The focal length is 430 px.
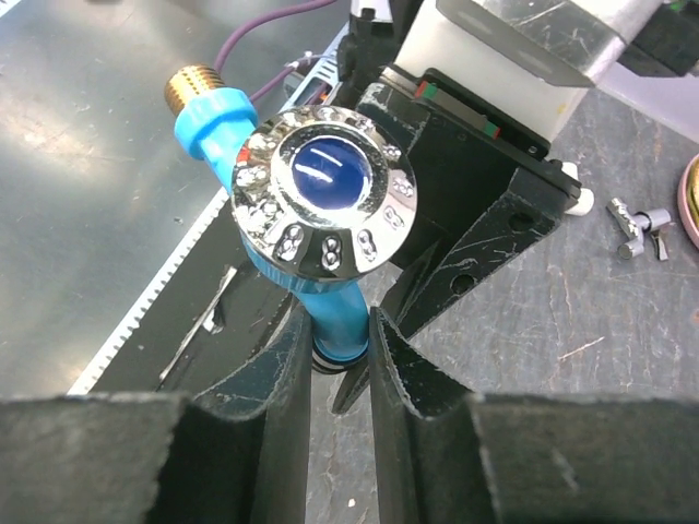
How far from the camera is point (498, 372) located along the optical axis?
1.525 feet

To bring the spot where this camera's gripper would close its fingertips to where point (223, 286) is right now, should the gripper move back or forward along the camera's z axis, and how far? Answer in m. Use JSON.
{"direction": "forward", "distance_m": 0.297}

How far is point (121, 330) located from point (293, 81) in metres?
0.356

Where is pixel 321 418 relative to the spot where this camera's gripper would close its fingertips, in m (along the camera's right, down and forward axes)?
(-0.024, 0.134, 0.275)

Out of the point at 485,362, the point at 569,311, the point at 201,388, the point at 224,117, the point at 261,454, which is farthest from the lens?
the point at 569,311

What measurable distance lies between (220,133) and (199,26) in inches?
20.64

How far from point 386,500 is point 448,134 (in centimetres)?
10.7

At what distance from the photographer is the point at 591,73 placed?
0.300 feet

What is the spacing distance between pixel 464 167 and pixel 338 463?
0.357 metres

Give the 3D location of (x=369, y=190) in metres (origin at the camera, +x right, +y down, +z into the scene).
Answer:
(0.005, -0.017, 0.098)

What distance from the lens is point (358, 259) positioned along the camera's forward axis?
95 mm

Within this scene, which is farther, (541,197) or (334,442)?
(334,442)

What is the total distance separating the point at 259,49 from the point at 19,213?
1.103 feet

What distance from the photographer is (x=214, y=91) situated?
12.1 centimetres

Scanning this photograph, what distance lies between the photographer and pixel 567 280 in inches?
20.12

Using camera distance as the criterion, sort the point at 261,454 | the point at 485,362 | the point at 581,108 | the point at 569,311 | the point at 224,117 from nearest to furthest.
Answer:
the point at 261,454, the point at 224,117, the point at 485,362, the point at 569,311, the point at 581,108

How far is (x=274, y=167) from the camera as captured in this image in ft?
0.306

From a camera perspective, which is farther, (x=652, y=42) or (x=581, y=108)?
(x=581, y=108)

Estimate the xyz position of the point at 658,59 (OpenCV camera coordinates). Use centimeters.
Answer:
(6.7, -4.4, 9.1)

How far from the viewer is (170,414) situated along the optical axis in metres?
0.038

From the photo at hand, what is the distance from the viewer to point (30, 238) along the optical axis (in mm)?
433

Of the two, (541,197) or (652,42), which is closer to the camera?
(652,42)

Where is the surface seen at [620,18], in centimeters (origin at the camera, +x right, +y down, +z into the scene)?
(5.5, -4.9, 8.4)

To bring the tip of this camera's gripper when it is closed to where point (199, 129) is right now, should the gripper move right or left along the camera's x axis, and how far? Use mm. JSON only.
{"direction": "left", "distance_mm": 40}

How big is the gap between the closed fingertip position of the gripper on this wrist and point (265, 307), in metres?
0.311

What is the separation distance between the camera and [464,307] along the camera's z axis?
0.482 metres

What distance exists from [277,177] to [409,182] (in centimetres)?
3.1
